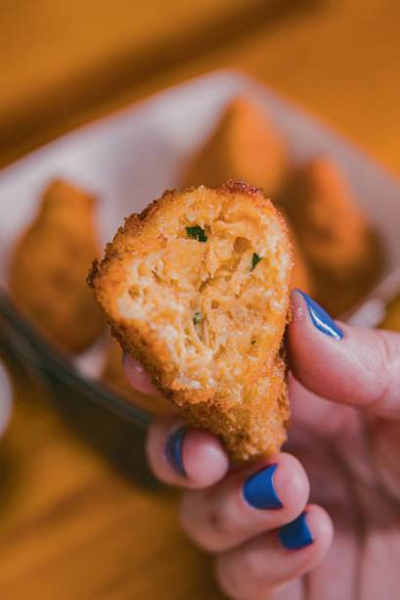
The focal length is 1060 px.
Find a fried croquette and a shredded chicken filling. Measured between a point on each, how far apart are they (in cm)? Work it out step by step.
Fried croquette: at (207, 308), depth ≈ 23.8 cm
Shredded chicken filling: at (210, 292), depth ≈ 23.9 cm
Gap in the image plane ≈ 0.4 cm
Depth gap = 23.9 - 23.8 = 0.1 cm
Distance = √(gap in the image plane² + depth gap²) = √(0.4² + 0.1²) = 0.4 cm
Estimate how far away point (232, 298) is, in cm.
23.9
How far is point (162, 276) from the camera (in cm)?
23.7
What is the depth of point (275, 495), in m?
0.289
